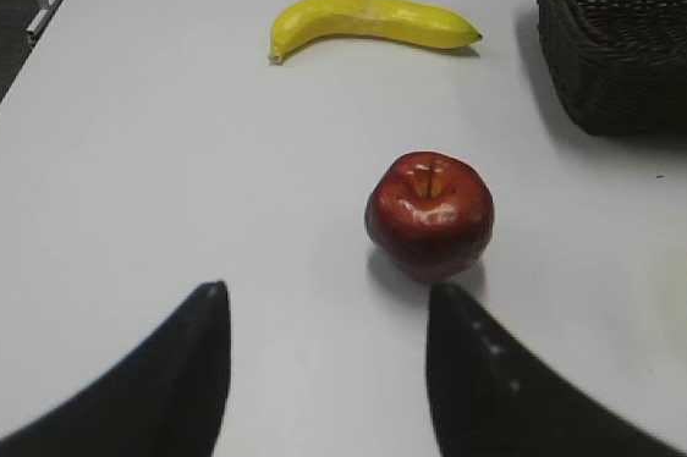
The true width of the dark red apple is 7.0 cm.
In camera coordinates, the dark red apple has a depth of 32.2 cm.
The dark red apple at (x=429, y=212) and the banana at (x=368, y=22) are 23.4 cm apart.
